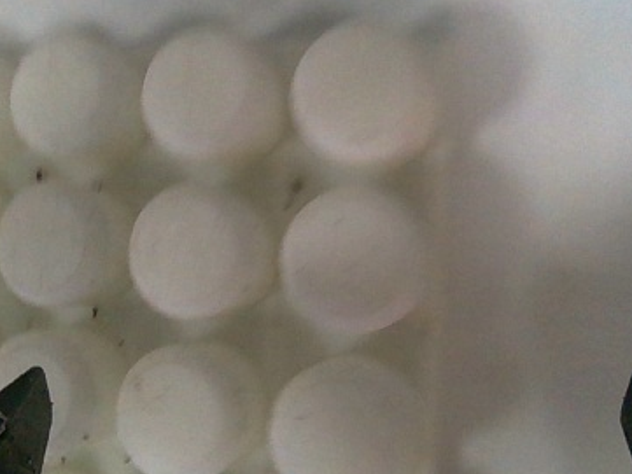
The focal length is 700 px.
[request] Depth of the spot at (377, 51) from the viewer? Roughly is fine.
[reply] About 125 mm from the camera.
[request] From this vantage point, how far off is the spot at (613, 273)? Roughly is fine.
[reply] Looks like 138 mm.
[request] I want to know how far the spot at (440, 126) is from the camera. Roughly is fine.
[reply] The depth is 147 mm.
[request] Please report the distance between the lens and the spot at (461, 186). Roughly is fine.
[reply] I'd estimate 145 mm.
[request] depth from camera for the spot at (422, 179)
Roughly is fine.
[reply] Approximately 140 mm.
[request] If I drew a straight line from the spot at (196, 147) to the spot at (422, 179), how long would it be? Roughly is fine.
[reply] I'd say 45 mm.
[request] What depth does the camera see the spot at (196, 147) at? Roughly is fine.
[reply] Maybe 130 mm.
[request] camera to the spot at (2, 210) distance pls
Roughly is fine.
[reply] About 143 mm from the camera.
